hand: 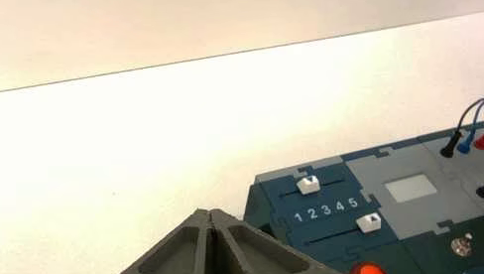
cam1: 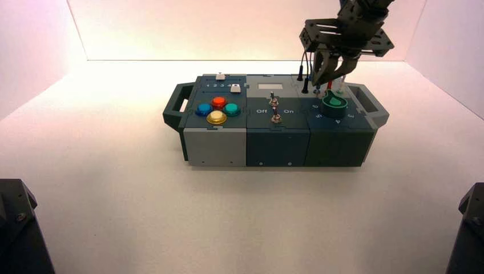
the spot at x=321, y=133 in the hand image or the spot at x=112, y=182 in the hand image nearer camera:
The spot at x=112, y=182 in the hand image
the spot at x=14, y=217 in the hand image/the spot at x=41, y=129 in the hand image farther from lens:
The spot at x=41, y=129 in the hand image
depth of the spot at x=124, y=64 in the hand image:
0.673 m
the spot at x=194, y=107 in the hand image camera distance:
0.640 m
